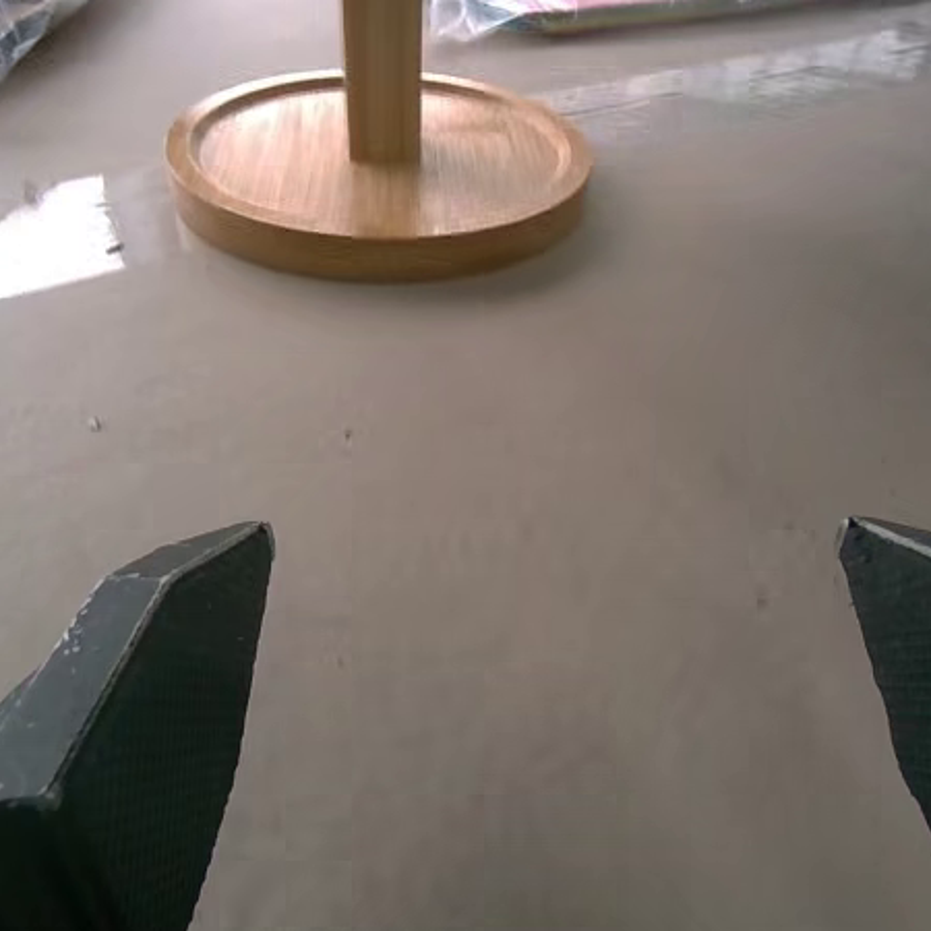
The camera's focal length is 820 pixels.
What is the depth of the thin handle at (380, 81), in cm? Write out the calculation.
Physical size ≈ 2.2 cm
Endpoints: (346, 81), (418, 81)
Size in the image = 418 - 346 = 72 px
Distance from the camera = focal length * physical size / size in the image = 820 * 2.2 / 72 = 25.1 cm
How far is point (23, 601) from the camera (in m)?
0.140
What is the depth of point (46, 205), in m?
0.245
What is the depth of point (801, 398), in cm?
19.9
